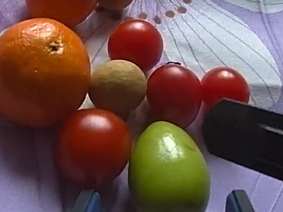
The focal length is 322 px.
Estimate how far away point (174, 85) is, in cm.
14.7
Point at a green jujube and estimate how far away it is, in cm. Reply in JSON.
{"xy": [169, 174], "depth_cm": 11.7}
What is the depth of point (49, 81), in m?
0.115
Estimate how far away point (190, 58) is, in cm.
18.5
